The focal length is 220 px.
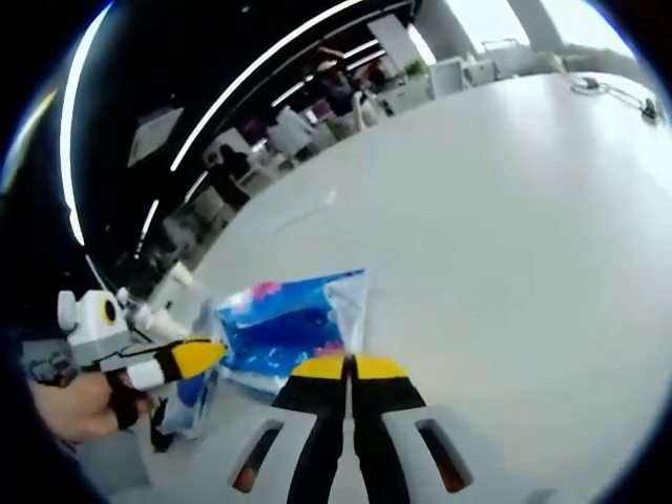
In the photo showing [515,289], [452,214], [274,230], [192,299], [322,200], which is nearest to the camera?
[515,289]

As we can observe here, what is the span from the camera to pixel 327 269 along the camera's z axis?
0.781 ft

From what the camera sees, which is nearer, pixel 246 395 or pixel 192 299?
pixel 246 395

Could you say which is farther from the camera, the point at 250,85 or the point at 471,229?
the point at 250,85

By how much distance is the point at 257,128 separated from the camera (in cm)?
288.5

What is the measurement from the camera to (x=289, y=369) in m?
0.141

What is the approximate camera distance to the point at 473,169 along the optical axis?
0.712 feet

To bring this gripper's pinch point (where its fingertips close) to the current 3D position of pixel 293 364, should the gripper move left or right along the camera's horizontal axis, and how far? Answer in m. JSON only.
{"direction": "left", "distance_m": 0.049}

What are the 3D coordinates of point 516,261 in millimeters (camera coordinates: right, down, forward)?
(115, 4, 119)

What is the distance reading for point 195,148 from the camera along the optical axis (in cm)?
349.3

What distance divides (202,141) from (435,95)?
4.528m

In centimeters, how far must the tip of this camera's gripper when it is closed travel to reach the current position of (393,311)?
3.8

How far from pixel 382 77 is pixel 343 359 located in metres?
5.113

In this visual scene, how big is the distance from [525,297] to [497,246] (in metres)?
0.049

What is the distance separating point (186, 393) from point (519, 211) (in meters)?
0.430

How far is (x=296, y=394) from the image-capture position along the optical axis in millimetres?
68

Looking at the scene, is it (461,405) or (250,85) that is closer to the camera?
(461,405)

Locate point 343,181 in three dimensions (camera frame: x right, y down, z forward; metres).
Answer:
(-0.005, -0.149, 0.425)

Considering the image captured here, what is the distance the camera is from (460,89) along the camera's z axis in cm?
107.1

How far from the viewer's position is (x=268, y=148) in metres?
3.131

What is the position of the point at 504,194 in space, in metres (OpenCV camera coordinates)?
(0.147, -0.057, 0.164)

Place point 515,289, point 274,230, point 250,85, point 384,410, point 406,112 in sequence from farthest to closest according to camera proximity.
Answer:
1. point 250,85
2. point 406,112
3. point 274,230
4. point 515,289
5. point 384,410

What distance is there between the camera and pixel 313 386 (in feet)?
0.246

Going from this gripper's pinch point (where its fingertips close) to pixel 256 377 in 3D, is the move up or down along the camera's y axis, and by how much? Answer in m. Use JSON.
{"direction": "down", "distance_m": 0.040}

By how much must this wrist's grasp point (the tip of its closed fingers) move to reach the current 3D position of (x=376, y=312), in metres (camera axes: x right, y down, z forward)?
(0.011, -0.013, 0.034)

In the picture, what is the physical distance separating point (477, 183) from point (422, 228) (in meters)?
0.085

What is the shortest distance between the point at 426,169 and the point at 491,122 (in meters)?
0.189
